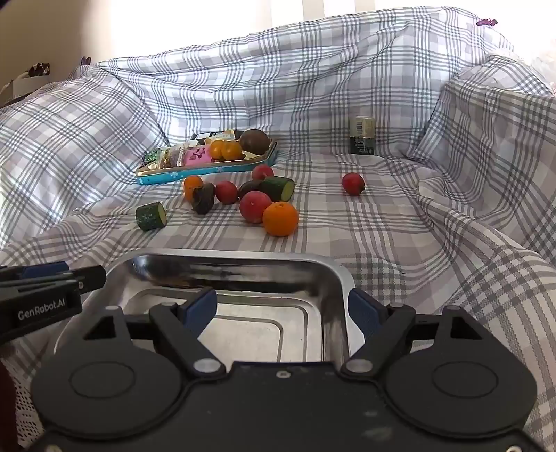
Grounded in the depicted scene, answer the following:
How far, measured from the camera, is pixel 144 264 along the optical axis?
0.255m

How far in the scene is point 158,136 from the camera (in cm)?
62.2

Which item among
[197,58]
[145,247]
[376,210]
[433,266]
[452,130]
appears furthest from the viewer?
[197,58]

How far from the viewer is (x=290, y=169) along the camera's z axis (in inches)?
18.67

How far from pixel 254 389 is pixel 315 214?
29.4 centimetres

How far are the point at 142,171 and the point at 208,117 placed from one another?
0.762ft

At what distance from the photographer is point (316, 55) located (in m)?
0.514

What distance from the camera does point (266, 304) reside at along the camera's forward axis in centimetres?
23.3

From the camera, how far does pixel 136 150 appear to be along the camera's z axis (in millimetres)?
554

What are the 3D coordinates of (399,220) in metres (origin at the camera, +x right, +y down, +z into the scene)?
(0.144, -0.010, 0.306)

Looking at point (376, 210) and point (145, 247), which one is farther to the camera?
point (376, 210)

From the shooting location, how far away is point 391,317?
0.077 meters

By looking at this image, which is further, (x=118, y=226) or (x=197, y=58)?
(x=197, y=58)

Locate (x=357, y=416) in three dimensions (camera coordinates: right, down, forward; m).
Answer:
(0.014, 0.037, 0.040)

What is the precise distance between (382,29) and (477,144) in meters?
0.361

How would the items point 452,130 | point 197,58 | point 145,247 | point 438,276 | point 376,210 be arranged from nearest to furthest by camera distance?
point 438,276, point 145,247, point 376,210, point 452,130, point 197,58

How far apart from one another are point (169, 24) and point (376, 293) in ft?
2.625

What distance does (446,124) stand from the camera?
42.6cm

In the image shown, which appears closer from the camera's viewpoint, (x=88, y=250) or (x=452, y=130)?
(x=88, y=250)

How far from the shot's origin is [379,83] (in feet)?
1.593

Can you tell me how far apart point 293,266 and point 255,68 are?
21.37 inches

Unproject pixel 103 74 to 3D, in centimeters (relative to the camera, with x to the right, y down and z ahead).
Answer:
(-54.7, -46.2, 52.9)

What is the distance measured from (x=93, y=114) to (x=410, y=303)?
714 millimetres
